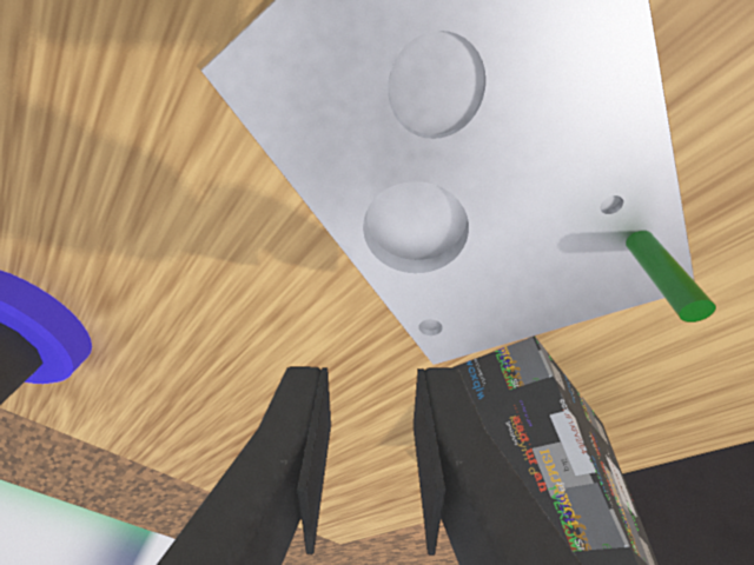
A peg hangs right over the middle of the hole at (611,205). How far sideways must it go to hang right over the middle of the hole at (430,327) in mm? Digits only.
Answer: 90
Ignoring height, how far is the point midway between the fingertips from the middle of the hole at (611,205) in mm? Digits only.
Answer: 82
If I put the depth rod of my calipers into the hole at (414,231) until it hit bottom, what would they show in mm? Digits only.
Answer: 10
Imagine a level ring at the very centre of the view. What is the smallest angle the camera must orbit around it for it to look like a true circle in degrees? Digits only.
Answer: 40
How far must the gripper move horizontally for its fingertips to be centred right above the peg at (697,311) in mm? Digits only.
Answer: 93
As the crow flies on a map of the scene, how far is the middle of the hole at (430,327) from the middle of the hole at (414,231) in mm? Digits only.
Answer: 54
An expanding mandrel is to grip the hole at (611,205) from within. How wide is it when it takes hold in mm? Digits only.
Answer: 7
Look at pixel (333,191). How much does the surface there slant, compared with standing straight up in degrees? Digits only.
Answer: 90
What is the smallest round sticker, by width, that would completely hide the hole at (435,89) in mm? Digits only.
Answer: 30
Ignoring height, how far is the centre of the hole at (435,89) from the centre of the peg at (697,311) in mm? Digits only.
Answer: 94
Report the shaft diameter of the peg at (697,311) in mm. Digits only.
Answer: 9
